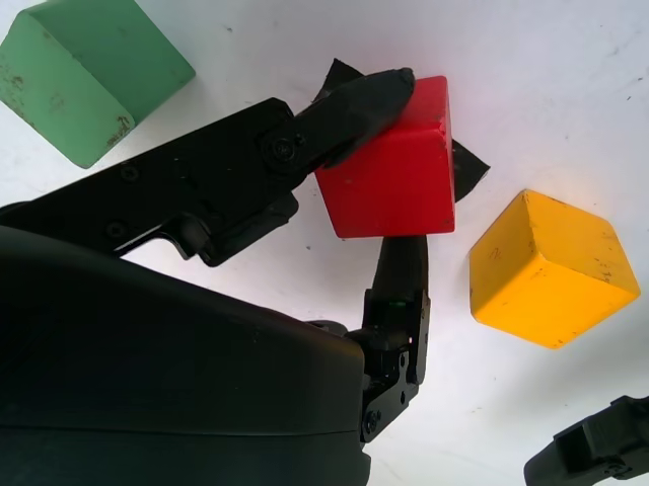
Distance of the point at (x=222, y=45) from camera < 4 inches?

no

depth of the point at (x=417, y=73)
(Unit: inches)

6.4 inches

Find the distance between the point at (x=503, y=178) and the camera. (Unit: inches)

7.4 inches

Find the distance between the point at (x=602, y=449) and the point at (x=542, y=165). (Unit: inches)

6.2 inches

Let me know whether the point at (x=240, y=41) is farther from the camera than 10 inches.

no

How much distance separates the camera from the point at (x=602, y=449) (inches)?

8.3 inches

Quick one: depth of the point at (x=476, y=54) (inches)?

6.1 inches

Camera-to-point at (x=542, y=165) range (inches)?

7.1 inches

